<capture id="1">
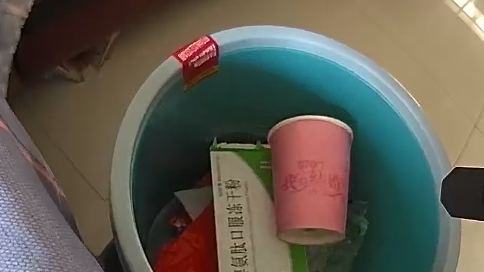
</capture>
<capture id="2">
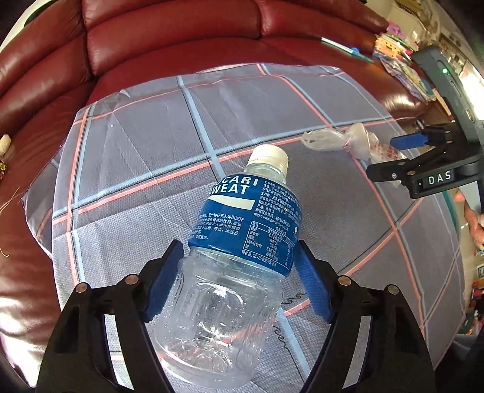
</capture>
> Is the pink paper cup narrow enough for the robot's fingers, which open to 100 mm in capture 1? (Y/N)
Y
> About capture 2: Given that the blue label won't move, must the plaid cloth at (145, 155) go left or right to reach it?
right
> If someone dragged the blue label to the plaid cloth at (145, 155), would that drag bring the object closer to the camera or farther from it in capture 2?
farther
